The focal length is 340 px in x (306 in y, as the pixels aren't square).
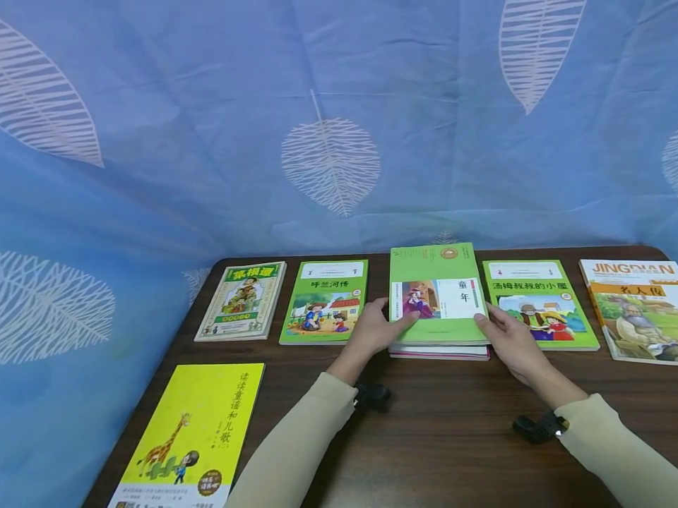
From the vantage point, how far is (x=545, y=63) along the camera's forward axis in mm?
396

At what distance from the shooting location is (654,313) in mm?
533

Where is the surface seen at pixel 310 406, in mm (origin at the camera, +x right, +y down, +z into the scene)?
(-35, 214, 431)

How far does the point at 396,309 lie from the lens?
23.17 inches

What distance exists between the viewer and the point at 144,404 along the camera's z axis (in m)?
0.600

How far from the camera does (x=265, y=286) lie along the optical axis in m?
0.739

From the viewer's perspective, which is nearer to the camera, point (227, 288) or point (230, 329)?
point (230, 329)

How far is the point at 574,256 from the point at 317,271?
23.64 inches

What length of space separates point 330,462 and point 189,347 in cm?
35.0

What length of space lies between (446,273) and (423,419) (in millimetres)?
277

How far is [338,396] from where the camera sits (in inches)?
17.26

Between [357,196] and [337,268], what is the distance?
7.64 inches

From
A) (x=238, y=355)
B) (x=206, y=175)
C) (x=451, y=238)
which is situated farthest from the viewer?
(x=451, y=238)

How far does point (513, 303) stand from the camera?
0.599 metres

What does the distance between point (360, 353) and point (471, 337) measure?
0.630ft

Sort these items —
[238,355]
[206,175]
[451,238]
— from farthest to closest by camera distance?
[451,238] → [238,355] → [206,175]

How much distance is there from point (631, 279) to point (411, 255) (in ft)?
1.381

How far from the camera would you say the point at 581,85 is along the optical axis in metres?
0.425

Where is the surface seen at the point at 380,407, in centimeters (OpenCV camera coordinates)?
(6.7, 27.0, 52.8)

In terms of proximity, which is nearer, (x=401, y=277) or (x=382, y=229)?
(x=401, y=277)

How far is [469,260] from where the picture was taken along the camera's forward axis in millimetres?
634

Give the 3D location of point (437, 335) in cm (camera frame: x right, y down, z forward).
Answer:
(16.3, 15.1, 54.3)
